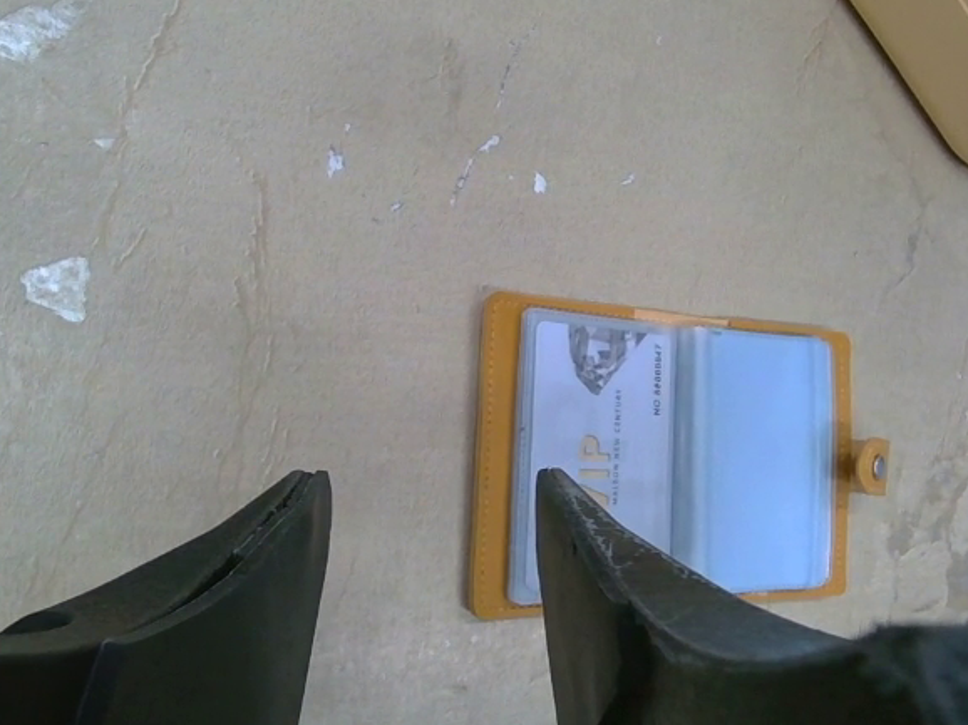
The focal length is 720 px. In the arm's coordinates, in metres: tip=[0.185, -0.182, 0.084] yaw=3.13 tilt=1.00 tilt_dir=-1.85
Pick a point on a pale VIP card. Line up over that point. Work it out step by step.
Pale VIP card: at (597, 362)
Where the gripper would land: (345, 475)
Error right in the image: about 0.081 m
Error up in the image: about 0.037 m
Image right, in the arm's axes = (cos(yaw), sin(yaw)) = (cos(3.13), sin(3.13)) = (-1.000, 0.012)
Image up, in the arm's axes = (-sin(yaw), cos(yaw)) = (-0.012, -1.000)
Move = error right * image right + error up * image up = 0.081 * (-1.000, 0.012) + 0.037 * (-0.012, -1.000) = (-0.081, -0.036) m
Target = tip + move = (0.185, -0.182) + (-0.081, -0.036) = (0.104, -0.218) m
Distance to move = sqrt((-0.081)^2 + (-0.036)^2) = 0.089 m
Already lined up (within 0.02 m)? 0.089 >= 0.02, so no
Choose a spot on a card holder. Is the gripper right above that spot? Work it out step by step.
Card holder: at (685, 409)
Where the gripper would land: (345, 475)
Error right in the image: about 0.117 m
Error up in the image: about 0.023 m
Image right, in the arm's axes = (cos(yaw), sin(yaw)) = (cos(3.13), sin(3.13)) = (-1.000, 0.012)
Image up, in the arm's axes = (-sin(yaw), cos(yaw)) = (-0.012, -1.000)
Move = error right * image right + error up * image up = 0.117 * (-1.000, 0.012) + 0.023 * (-0.012, -1.000) = (-0.117, -0.022) m
Target = tip + move = (0.185, -0.182) + (-0.117, -0.022) = (0.068, -0.204) m
Distance to move = sqrt((-0.117)^2 + (-0.022)^2) = 0.119 m
Lined up (within 0.02 m)? 0.119 >= 0.02, so no
